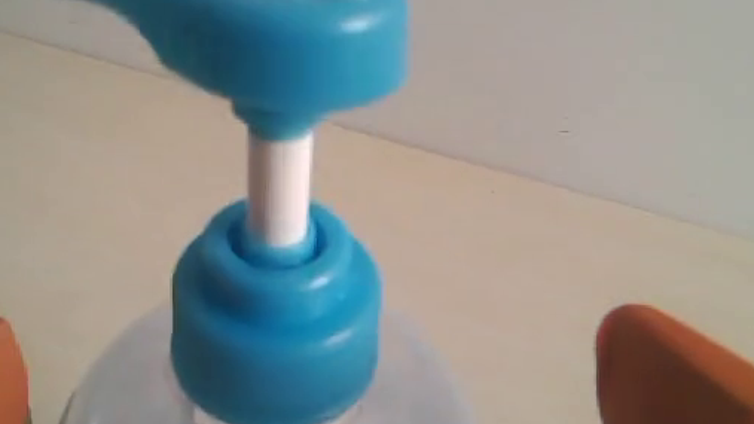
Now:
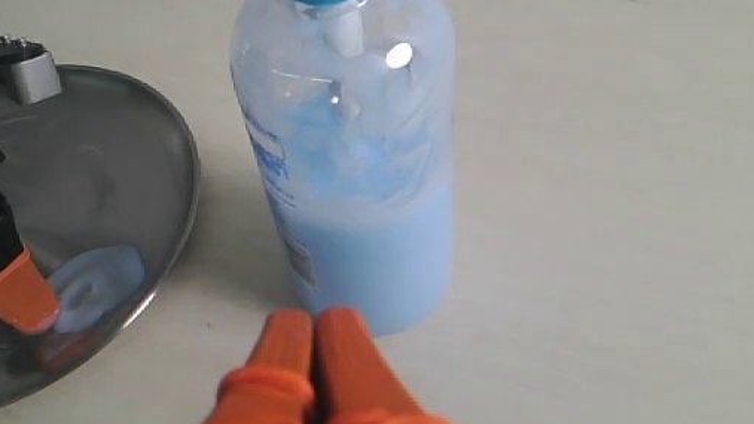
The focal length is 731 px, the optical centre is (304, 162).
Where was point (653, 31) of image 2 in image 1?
hidden
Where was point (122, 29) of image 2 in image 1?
[5, 262]
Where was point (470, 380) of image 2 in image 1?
out of view
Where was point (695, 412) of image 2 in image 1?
out of view
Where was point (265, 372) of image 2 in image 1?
on the gripper
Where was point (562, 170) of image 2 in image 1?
out of view
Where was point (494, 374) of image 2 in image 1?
out of view
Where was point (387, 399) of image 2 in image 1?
on the gripper
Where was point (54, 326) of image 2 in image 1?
out of view
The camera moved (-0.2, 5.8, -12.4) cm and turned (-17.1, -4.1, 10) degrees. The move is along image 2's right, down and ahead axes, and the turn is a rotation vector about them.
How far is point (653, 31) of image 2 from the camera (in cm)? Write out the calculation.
In image 1: hidden, so can't triangulate
Estimated depth ≈ 49.2 cm
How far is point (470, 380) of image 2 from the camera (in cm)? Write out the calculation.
In image 1: out of view, so can't triangulate
Estimated depth ≈ 36.2 cm
